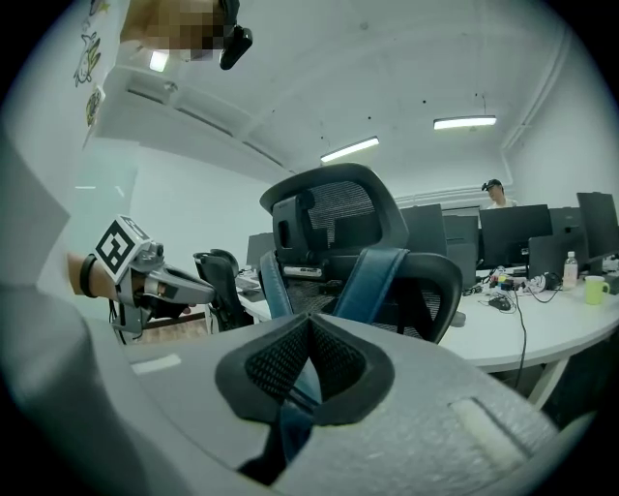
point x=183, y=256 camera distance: 1.641 m.
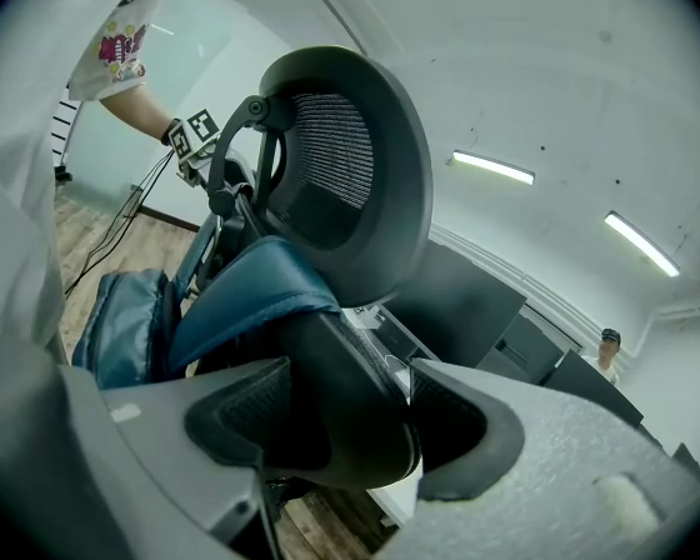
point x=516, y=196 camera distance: 2.139 m.
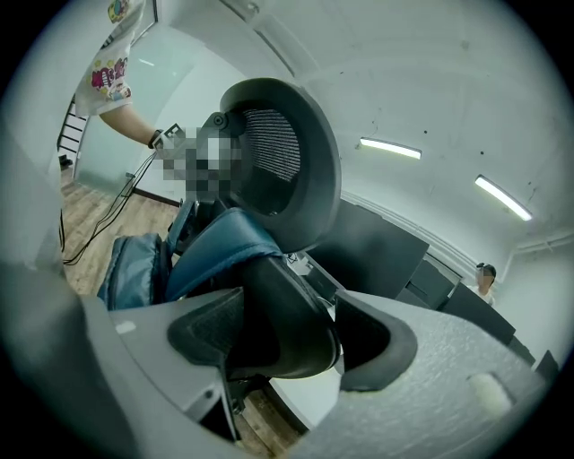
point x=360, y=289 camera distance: 0.428 m.
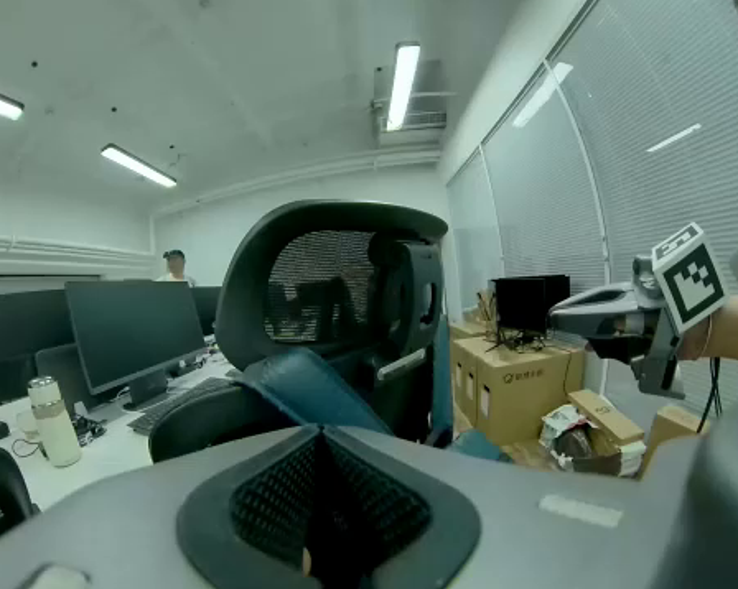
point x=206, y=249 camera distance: 3.188 m.
